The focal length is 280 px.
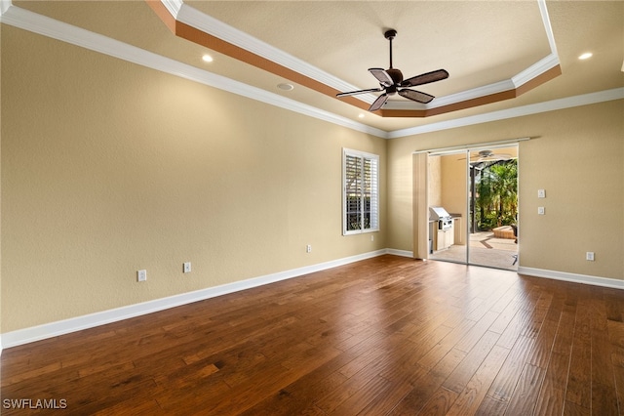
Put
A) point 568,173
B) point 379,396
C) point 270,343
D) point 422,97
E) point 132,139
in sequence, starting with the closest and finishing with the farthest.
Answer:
point 379,396 → point 270,343 → point 132,139 → point 422,97 → point 568,173

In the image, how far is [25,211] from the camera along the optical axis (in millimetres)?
2520

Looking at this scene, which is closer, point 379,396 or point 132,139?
point 379,396

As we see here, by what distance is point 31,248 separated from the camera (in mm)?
2547

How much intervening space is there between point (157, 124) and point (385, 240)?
5.42 metres

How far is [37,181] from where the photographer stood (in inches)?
101

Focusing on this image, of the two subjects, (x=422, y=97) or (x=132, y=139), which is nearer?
(x=132, y=139)

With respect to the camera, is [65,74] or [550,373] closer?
[550,373]

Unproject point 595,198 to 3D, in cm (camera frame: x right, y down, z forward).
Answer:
(442, -14, 430)

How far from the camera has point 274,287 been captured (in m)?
4.16

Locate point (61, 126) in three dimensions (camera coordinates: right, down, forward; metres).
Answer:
(-2.43, -0.79, 2.68)

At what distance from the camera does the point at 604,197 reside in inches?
167

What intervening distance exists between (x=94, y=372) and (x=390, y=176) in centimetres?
623

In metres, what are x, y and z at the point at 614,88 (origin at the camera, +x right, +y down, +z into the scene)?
(4.53, -1.79, 4.13)

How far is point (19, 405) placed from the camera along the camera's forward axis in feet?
5.77

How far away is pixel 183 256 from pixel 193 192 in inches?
31.9

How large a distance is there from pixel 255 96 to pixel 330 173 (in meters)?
1.99

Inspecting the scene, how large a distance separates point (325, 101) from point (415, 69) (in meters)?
1.44

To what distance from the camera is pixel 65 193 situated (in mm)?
2705

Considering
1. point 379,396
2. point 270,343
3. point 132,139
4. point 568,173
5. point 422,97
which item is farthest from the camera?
point 568,173

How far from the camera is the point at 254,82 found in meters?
3.87

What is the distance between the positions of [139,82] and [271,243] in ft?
8.87

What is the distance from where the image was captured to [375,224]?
6.51m
